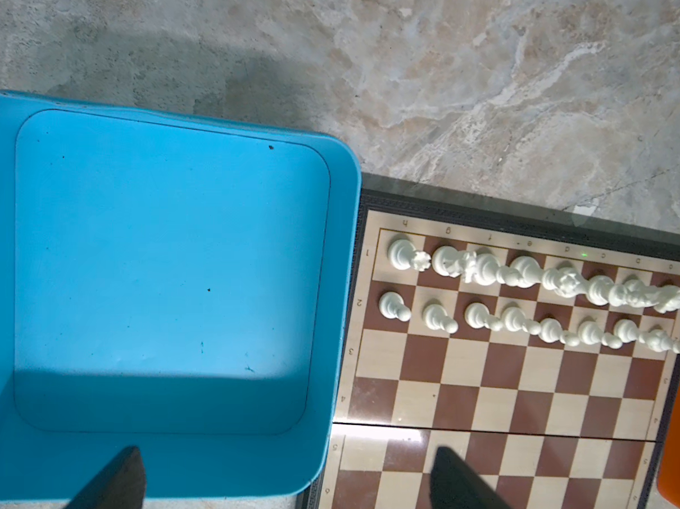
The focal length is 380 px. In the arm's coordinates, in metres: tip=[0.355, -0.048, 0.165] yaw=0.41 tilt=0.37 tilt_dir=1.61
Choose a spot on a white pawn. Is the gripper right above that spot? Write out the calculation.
White pawn: at (393, 309)
Where the gripper would land: (249, 300)
Gap right in the picture ~ 0.087 m
Gap up in the picture ~ -0.002 m
Picture right, in the arm's axes = (cos(yaw), sin(yaw)) = (cos(0.41), sin(0.41)) = (0.917, 0.399)
Picture up, in the arm's axes = (-sin(yaw), cos(yaw)) = (-0.399, 0.917)
Move = gap right * picture right + gap up * picture up = 0.087 * (0.917, 0.399) + (-0.002) * (-0.399, 0.917) = (0.081, 0.033) m
Target = tip + move = (0.355, -0.048) + (0.081, 0.033) = (0.436, -0.015) m
Length of the move = sqrt(0.081**2 + 0.033**2) = 0.087 m
Lined up (within 0.02 m)? 0.087 >= 0.02, so no
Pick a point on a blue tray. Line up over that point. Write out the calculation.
Blue tray: at (149, 239)
Where the gripper would land: (249, 300)
Gap right in the picture ~ -0.061 m
Gap up in the picture ~ 0.038 m
Picture right, in the arm's axes = (cos(yaw), sin(yaw)) = (cos(0.41), sin(0.41)) = (0.917, 0.399)
Picture up, in the arm's axes = (-sin(yaw), cos(yaw)) = (-0.399, 0.917)
Move = gap right * picture right + gap up * picture up = -0.061 * (0.917, 0.399) + 0.038 * (-0.399, 0.917) = (-0.071, 0.011) m
Target = tip + move = (0.355, -0.048) + (-0.071, 0.011) = (0.284, -0.037) m
Length of the move = sqrt((-0.071)**2 + 0.011**2) = 0.072 m
Lined up before the move (within 0.02 m)? 0.072 >= 0.02, so no
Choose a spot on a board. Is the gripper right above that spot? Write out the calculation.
Board: at (554, 416)
Where the gripper would land: (249, 300)
Gap right in the picture ~ 0.224 m
Gap up in the picture ~ -0.089 m
Picture right, in the arm's axes = (cos(yaw), sin(yaw)) = (cos(0.41), sin(0.41)) = (0.917, 0.399)
Picture up, in the arm's axes = (-sin(yaw), cos(yaw)) = (-0.399, 0.917)
Move = gap right * picture right + gap up * picture up = 0.224 * (0.917, 0.399) + (-0.089) * (-0.399, 0.917) = (0.241, 0.008) m
Target = tip + move = (0.355, -0.048) + (0.241, 0.008) = (0.596, -0.040) m
Length of the move = sqrt(0.241**2 + 0.008**2) = 0.241 m
Lined up (within 0.02 m)? 0.241 >= 0.02, so no
